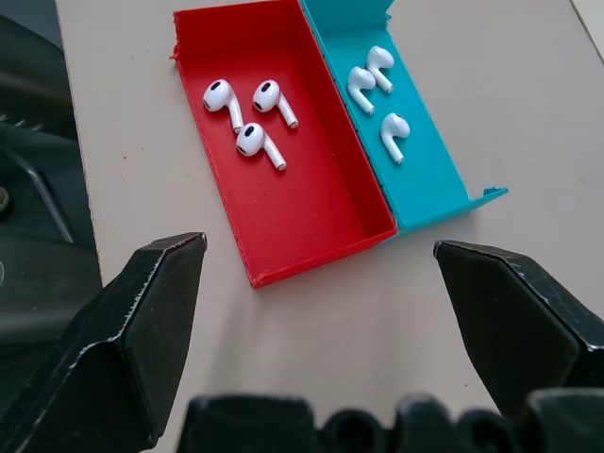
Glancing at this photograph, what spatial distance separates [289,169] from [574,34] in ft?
0.886

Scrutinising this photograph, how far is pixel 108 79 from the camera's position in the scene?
21.1cm

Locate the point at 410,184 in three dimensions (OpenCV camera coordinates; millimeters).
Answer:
(68, -24, 226)

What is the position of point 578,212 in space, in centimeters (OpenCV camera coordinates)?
(18.6, -0.8, 24.5)

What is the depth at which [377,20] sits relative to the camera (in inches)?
9.95

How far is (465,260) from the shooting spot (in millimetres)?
87

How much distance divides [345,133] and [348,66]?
0.068 meters

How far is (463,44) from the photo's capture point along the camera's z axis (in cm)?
27.1

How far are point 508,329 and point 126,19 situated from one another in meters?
0.255

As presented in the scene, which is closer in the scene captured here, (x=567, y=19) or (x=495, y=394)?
(x=495, y=394)

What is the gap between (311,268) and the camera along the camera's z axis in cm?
19.6

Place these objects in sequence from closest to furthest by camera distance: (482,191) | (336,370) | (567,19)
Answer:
(336,370) → (482,191) → (567,19)

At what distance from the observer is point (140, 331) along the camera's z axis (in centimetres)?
6.1

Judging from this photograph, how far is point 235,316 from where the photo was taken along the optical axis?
0.607ft

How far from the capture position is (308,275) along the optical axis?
19.8cm

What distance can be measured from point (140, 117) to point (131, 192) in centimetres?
4.5

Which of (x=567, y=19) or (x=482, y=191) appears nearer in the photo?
(x=482, y=191)
